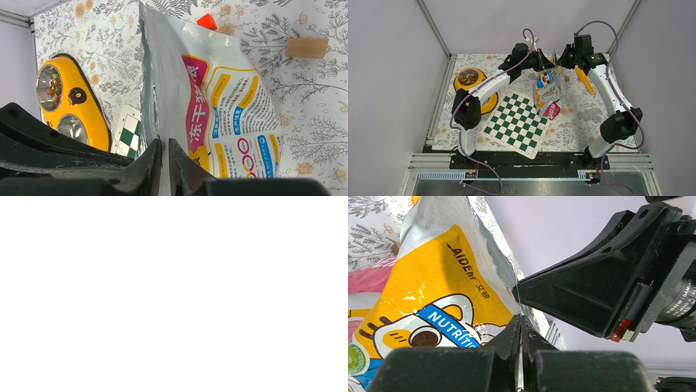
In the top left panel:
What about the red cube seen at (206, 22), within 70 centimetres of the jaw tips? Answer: yes
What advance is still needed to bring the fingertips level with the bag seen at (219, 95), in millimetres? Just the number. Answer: 66
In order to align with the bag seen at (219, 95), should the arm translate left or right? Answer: right
